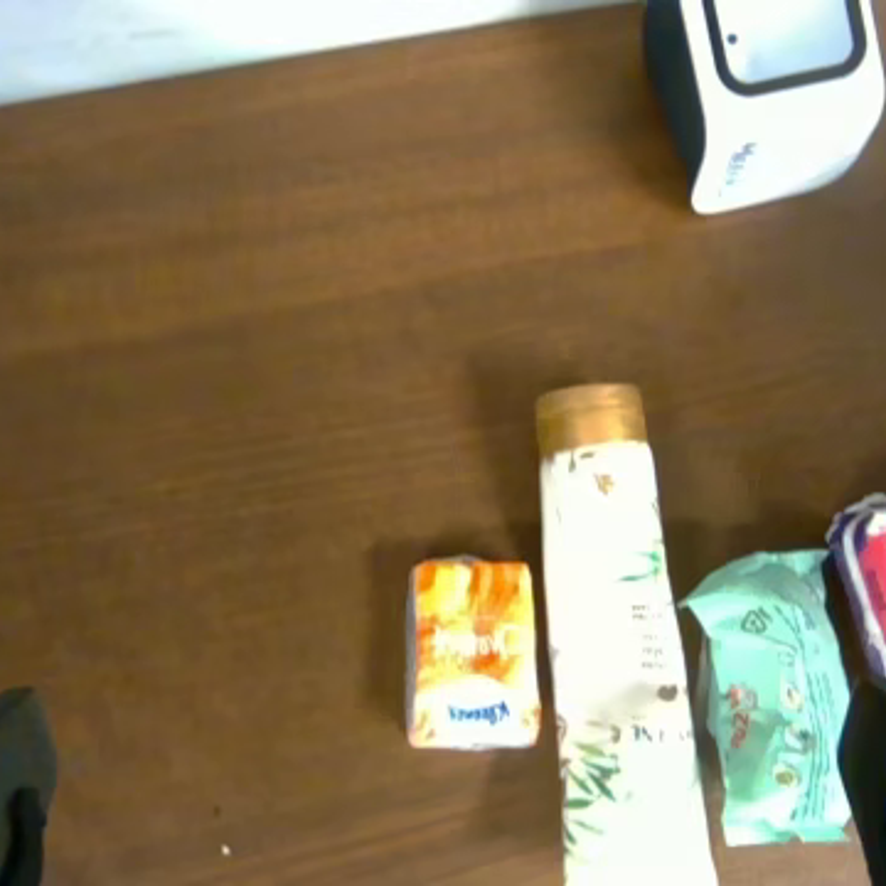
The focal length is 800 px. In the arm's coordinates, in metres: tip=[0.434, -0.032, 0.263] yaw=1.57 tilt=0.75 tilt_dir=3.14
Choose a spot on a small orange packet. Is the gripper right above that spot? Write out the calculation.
Small orange packet: at (476, 705)
Spot straight below the gripper: (450, 696)
Error right in the picture ≈ 0.011 m
Error up in the picture ≈ -0.003 m
Picture right, in the arm's axes = (cos(yaw), sin(yaw)) = (cos(1.57), sin(1.57)) = (0.001, 1.000)
Picture up, in the arm's axes = (-sin(yaw), cos(yaw)) = (-1.000, 0.001)
Move = error right · picture right + error up · picture up = 0.011 · (0.001, 1.000) + (-0.003) · (-1.000, 0.001) = (0.003, 0.011) m
Goal = tip + move = (0.434, -0.032) + (0.003, 0.011) = (0.437, -0.021) m
Length of the move = √(0.003² + 0.011²) = 0.011 m
Lined up (within 0.02 m)? 0.011 < 0.02, so yes
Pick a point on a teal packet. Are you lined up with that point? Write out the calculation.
Teal packet: at (771, 680)
Spot straight below the gripper: (450, 696)
Error right in the picture ≈ 0.126 m
Error up in the picture ≈ 0.006 m
Picture right, in the arm's axes = (cos(yaw), sin(yaw)) = (cos(1.57), sin(1.57)) = (0.001, 1.000)
Picture up, in the arm's axes = (-sin(yaw), cos(yaw)) = (-1.000, 0.001)
Move = error right · picture right + error up · picture up = 0.126 · (0.001, 1.000) + 0.006 · (-1.000, 0.001) = (-0.006, 0.126) m
Goal = tip + move = (0.434, -0.032) + (-0.006, 0.126) = (0.428, 0.094) m
Length of the move = √((-0.006)² + 0.126²) = 0.126 m
Lined up (within 0.02 m)? 0.126 ≥ 0.02, so no
